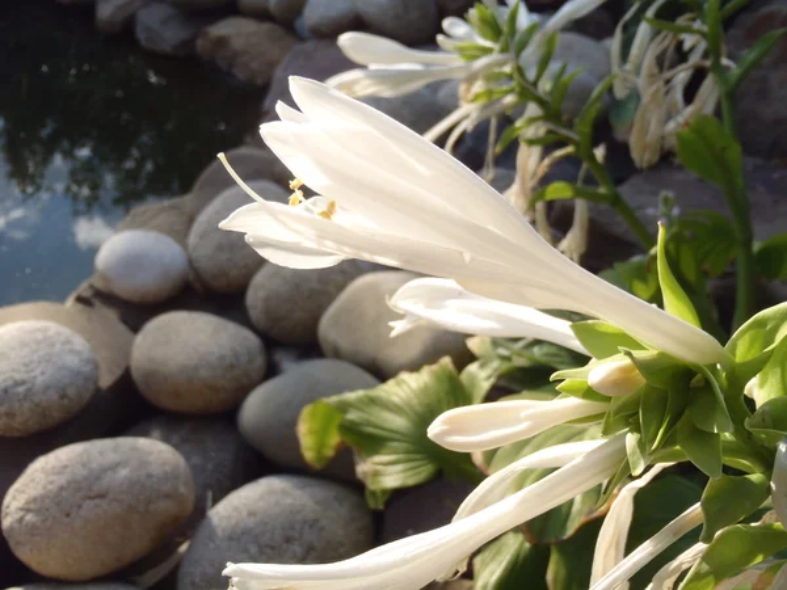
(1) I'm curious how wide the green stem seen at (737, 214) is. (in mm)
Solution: 7 mm
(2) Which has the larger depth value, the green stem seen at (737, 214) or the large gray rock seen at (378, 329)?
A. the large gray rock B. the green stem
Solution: A. the large gray rock
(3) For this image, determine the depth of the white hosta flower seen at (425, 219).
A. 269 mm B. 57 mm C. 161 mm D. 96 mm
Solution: A. 269 mm
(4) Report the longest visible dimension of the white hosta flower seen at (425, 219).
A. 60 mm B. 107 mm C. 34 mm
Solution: B. 107 mm
